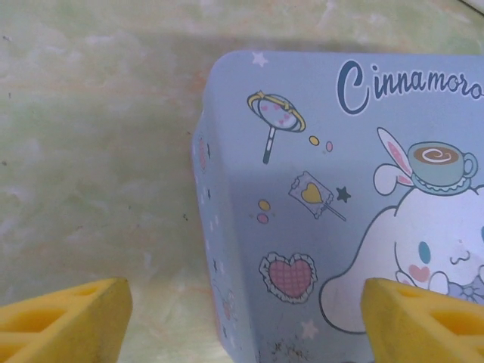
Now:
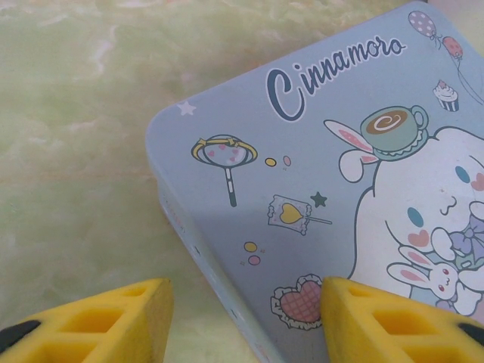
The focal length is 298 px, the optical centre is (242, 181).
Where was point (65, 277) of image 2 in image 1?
[87, 184]
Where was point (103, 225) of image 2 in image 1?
[124, 140]
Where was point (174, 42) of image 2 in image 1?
out of view
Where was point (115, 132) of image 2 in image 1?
[134, 50]
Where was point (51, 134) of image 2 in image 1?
[69, 45]
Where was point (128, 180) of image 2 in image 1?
[148, 99]
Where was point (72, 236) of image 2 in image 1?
[93, 147]
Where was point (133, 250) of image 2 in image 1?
[152, 166]
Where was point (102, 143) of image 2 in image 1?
[121, 59]
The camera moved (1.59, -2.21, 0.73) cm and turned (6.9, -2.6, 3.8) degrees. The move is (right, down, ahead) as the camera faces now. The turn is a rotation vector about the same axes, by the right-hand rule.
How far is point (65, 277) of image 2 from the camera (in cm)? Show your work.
In image 1: (87, 184)
Lens distortion: small
Corrected for the turn = (87, 184) rotated by (-6.9, 2.6, -3.8) degrees = (104, 229)
Disparity in y = 229 - 277 = -48 px
Pixels from centre = 229 - 181 = 48 px
Depth = (focal length * move down - pixels from centre * move ahead) / disparity = (298 * (-2.21) - 48 * 0.73) / (-48) = (-658.58 - 35.04) / (-48) = -693.62 / (-48) = 14.5 cm
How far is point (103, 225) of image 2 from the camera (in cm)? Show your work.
In image 1: (124, 140)
Lens distortion: small
Corrected for the turn = (124, 140) rotated by (-6.9, 2.6, -3.8) degrees = (139, 184)
Disparity in y = 184 - 225 = -41 px
Pixels from centre = 184 - 181 = 3 px
Depth = (focal length * move down - pixels from centre * move ahead) / disparity = (298 * (-2.21) - 3 * 0.73) / (-41) = (-658.58 - 2.19) / (-41) = -660.77 / (-41) = 16.1 cm
